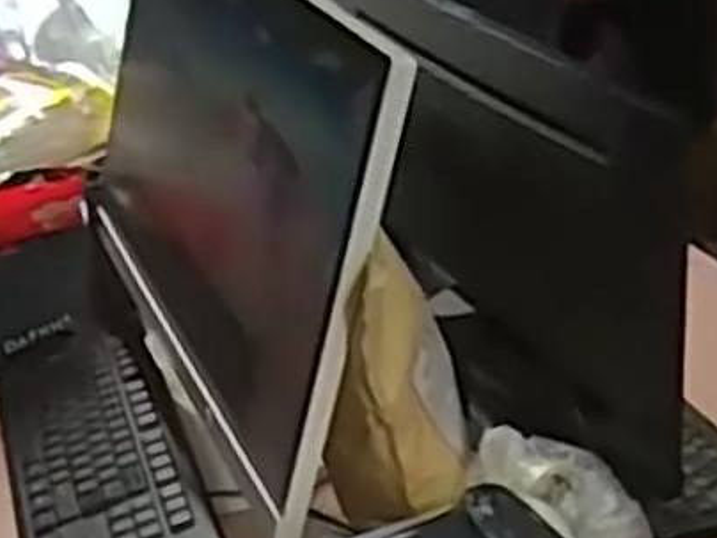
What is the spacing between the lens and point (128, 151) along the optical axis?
1.364m

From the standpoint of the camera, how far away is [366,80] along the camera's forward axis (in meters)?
0.750

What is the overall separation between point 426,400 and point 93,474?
0.320 metres

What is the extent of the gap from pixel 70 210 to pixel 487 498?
61.4cm

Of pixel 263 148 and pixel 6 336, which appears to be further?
pixel 6 336

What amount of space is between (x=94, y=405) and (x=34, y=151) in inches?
12.92

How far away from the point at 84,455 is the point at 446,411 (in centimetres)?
33.1

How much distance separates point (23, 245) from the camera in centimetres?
119.7

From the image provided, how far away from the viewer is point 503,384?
1.116 metres

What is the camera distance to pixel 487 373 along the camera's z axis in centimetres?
111.0

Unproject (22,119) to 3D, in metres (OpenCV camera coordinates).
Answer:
(-0.343, -0.152, 1.318)

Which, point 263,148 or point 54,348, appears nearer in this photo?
point 263,148

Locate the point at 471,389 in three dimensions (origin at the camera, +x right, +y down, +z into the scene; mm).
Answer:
(101, 108, 1118)

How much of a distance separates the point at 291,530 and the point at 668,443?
28.6 centimetres

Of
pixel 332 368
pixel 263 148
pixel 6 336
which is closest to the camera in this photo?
pixel 332 368

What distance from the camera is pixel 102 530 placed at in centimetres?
98.8

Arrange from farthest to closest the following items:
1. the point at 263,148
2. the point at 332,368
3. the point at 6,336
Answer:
the point at 6,336 → the point at 263,148 → the point at 332,368

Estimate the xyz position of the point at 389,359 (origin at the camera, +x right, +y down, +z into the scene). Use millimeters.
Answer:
(21, 60, 840)

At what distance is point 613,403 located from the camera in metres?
0.943

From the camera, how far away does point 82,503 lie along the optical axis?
102.1 cm

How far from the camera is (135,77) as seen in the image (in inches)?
53.01

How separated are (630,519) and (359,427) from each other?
0.689ft

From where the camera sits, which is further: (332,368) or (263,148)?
(263,148)
